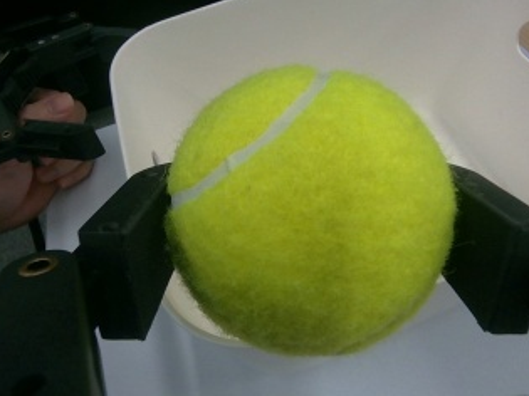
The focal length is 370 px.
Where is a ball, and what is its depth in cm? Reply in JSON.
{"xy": [311, 215], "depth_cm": 6.9}
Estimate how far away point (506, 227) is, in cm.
7.2
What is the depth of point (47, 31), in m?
0.268
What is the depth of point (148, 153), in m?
0.197
